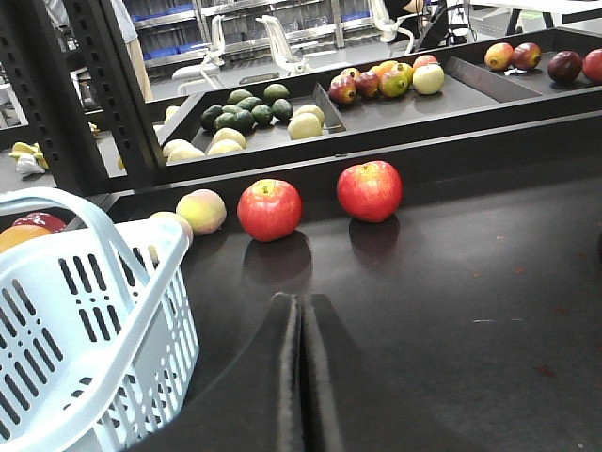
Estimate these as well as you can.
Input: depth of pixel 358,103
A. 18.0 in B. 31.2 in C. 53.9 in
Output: C
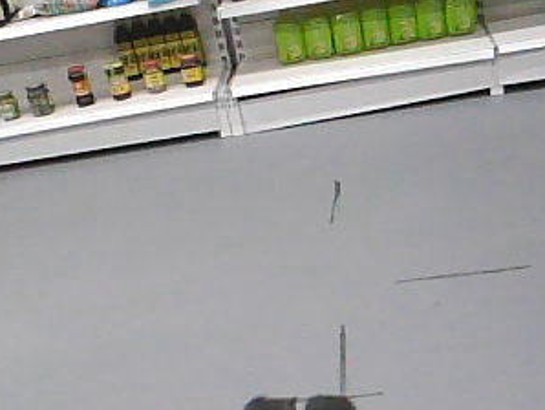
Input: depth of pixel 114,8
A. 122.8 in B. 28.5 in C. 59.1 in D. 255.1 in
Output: A
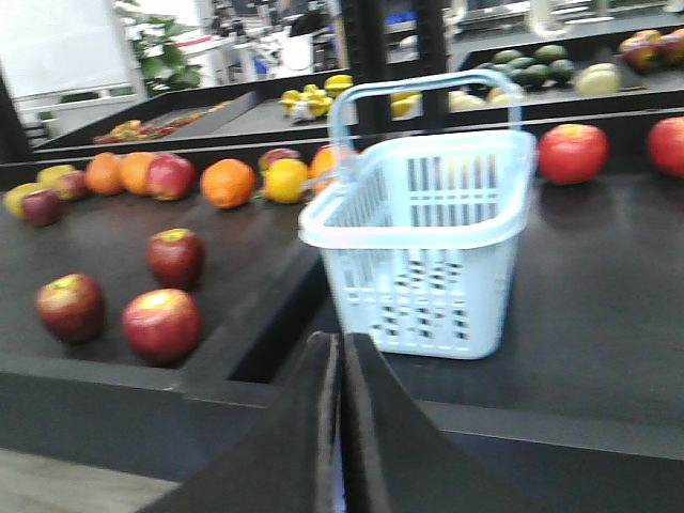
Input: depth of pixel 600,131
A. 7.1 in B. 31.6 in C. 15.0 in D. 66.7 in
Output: B
